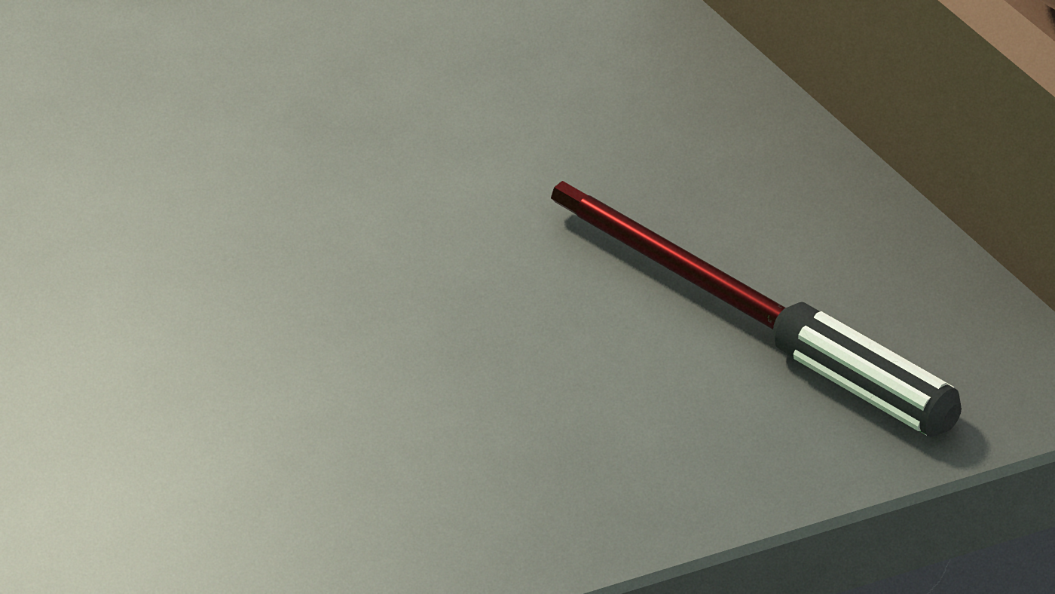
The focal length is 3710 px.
Input: Need depth of the screwdriver near x=794, y=327 from the camera. [meters] Tell me briefly.
Output: Estimated at 0.984 m.
Input: camera to the spot at pixel x=821, y=48 distance pls
[meters] Answer in a sentence.
Output: It's roughly 1.048 m from the lens.
Input: How far into the scene is the spot at pixel x=635, y=228, counting from the camera (meters)? Answer in a sentence.
Output: The depth is 1.018 m.
Input: depth from camera for the spot at pixel x=920, y=429
[meters] Tell me briefly.
Output: 0.965 m, roughly.
Input: Work out how far the spot at pixel x=145, y=306 is from the camera's viewpoint. [meters] Tell me briefly.
Output: Somewhere near 1.025 m.
